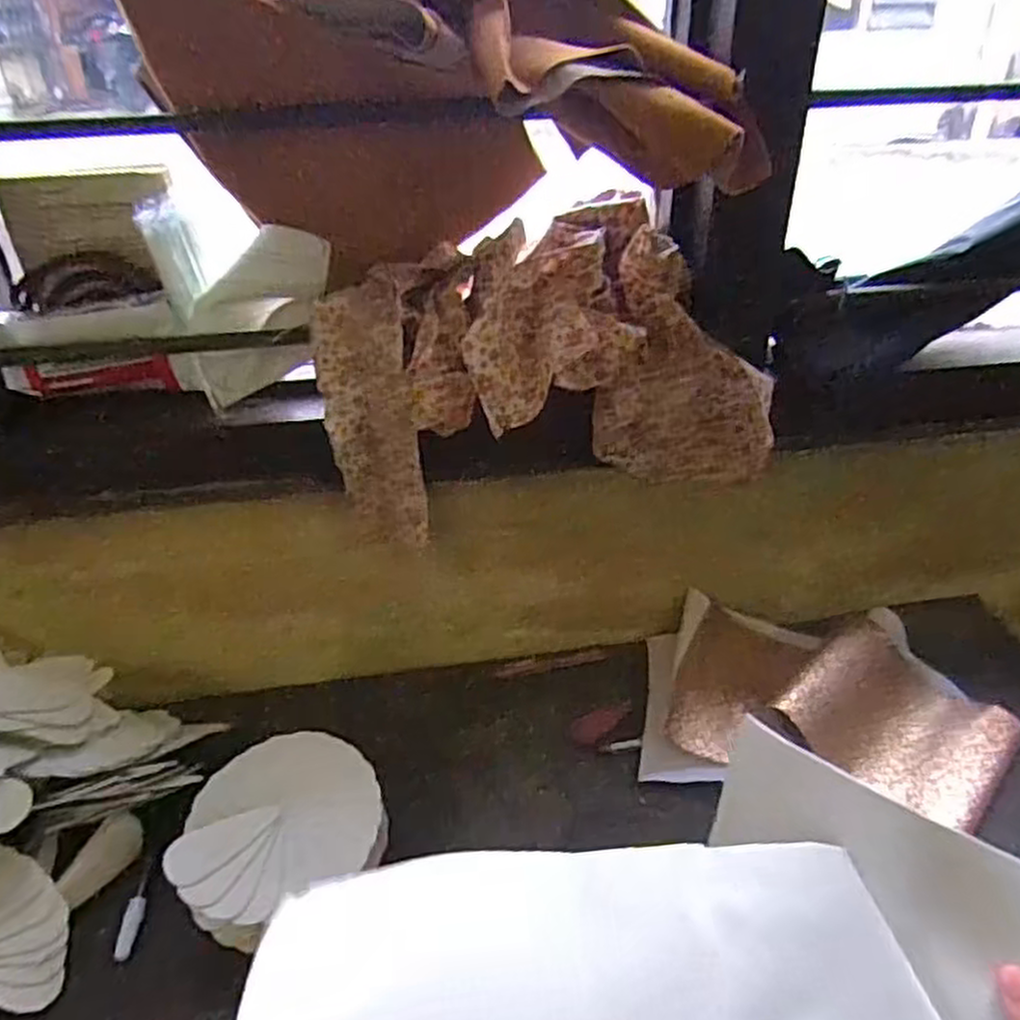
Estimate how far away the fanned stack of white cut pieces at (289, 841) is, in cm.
50.7
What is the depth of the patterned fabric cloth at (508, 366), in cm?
55.4
